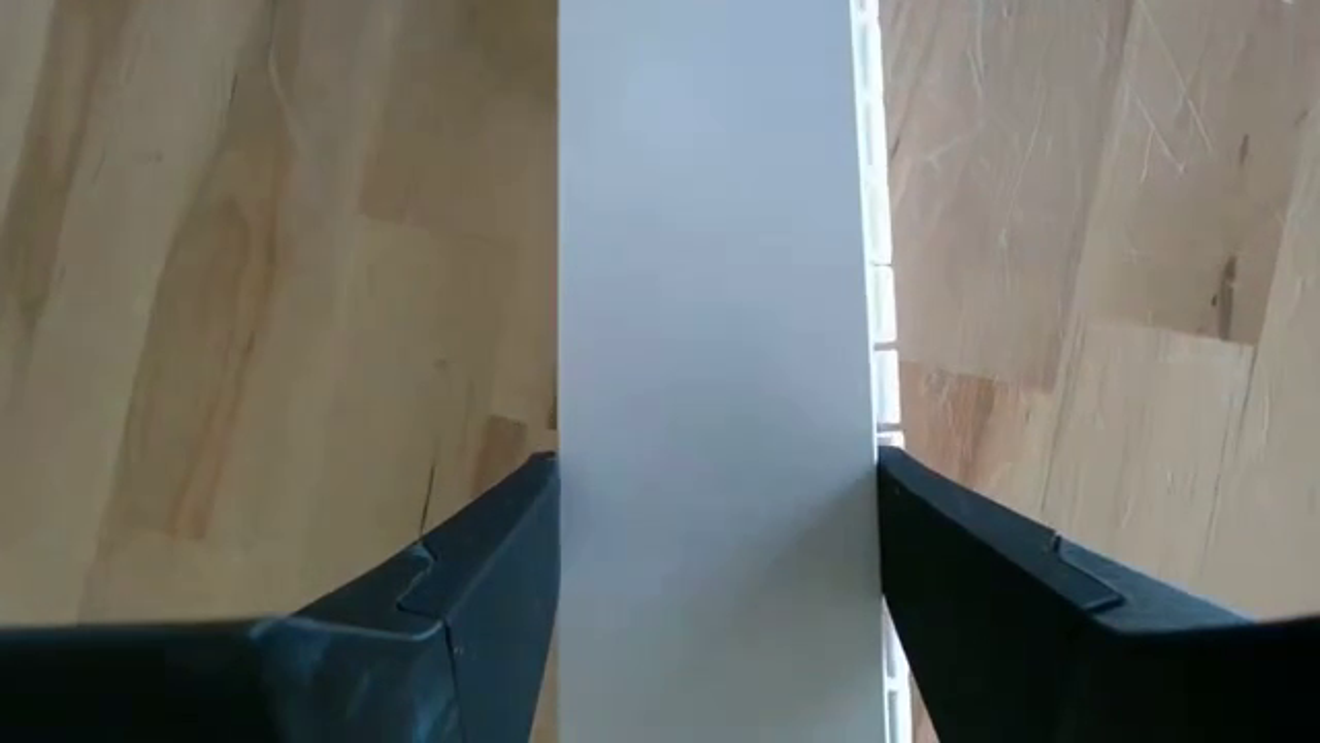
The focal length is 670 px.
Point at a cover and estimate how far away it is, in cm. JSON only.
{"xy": [712, 310], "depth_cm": 10.2}
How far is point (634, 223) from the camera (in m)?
0.10
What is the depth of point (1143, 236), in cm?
15.6
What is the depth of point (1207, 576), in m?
0.15
